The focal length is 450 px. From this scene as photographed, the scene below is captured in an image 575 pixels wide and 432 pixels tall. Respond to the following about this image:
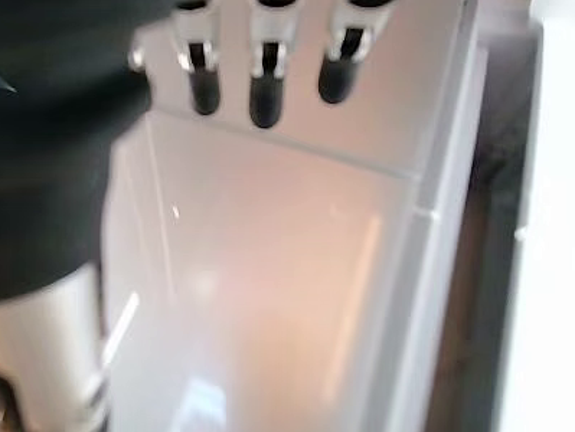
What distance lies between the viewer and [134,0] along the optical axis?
0.055m

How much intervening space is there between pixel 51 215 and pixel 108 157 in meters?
0.013

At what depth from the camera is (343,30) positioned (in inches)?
6.48

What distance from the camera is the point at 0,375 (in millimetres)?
64

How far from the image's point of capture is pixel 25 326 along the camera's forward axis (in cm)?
6.2

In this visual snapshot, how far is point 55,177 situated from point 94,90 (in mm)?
13

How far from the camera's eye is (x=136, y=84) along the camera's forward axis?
0.211ft

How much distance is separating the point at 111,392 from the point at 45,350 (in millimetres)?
424

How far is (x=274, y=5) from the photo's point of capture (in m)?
0.155

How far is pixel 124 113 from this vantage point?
0.207 ft

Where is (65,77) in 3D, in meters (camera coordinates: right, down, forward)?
(-0.027, -0.017, 0.052)

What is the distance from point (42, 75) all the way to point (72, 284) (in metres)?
0.032

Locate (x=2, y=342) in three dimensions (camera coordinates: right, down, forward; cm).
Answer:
(-4.2, 1.9, 6.1)

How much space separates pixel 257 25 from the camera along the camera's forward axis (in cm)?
16.7

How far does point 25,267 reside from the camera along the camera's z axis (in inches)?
2.27

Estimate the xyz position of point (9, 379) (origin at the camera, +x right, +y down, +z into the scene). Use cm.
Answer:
(-4.4, 2.6, 6.6)

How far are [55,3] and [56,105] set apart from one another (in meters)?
0.011
